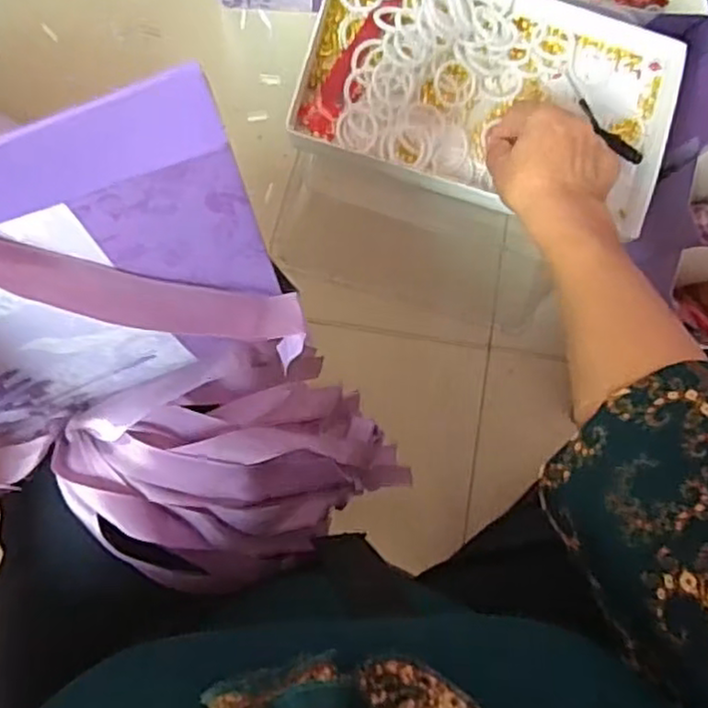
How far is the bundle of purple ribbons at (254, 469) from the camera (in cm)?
41.3
